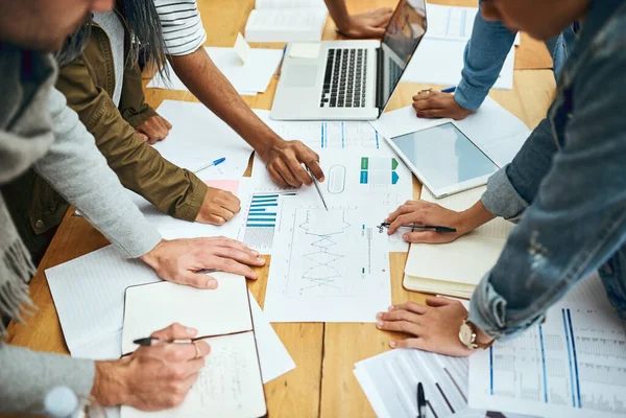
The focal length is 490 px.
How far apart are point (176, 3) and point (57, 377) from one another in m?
0.77

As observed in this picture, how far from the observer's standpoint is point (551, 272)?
57cm

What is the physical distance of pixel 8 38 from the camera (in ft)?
1.70

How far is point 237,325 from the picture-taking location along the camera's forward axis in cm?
79

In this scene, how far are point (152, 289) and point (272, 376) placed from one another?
270 millimetres

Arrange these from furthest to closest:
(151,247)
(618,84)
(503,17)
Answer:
1. (151,247)
2. (503,17)
3. (618,84)

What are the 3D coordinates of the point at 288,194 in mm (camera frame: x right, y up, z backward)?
(-52, 30, -1032)

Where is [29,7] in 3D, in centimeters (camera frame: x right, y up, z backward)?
(-30, 21, -51)

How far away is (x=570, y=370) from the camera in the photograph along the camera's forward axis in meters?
0.72

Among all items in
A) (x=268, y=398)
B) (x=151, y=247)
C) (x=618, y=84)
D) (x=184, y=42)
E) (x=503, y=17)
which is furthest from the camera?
(x=184, y=42)

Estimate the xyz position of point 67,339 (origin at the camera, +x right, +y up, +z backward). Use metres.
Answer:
(-0.41, -0.22, -0.81)

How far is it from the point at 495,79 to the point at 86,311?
100 cm

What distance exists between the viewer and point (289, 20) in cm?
152

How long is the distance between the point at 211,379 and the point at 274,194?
1.39ft

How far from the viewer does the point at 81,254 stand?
3.14 ft

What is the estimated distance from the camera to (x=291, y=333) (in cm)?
80

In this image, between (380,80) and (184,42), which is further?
(380,80)

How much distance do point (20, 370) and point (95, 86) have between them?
1.67 ft

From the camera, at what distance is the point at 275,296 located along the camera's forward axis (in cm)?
85

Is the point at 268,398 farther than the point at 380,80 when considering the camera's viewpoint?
No

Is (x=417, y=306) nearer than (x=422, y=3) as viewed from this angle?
Yes

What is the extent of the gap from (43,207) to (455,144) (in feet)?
2.93

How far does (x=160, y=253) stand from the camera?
34.8 inches
